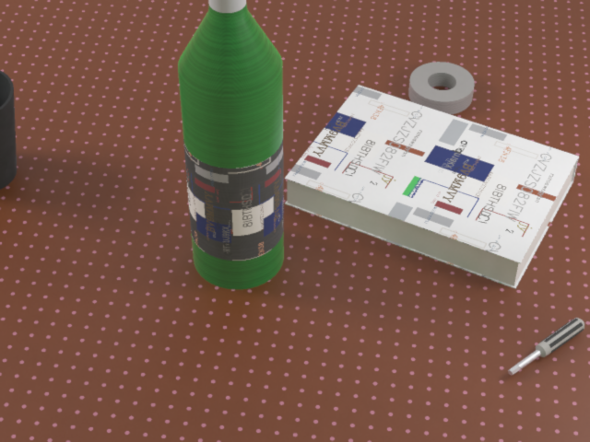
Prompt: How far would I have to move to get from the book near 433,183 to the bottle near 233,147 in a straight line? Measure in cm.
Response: 26.1

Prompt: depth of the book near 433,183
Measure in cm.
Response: 120.7

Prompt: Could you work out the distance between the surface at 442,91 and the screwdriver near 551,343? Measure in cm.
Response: 35.8

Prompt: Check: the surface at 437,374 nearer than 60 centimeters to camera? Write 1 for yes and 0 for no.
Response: 0

